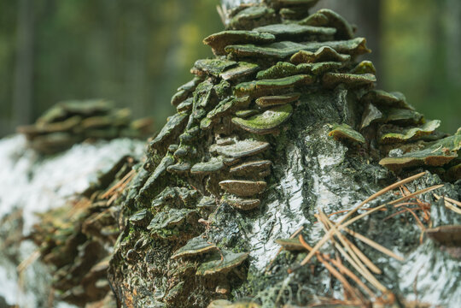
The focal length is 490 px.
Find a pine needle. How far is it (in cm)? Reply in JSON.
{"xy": [370, 211], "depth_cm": 16.8}
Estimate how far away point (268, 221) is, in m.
0.18
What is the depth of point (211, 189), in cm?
19.5
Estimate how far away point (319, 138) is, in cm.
19.5
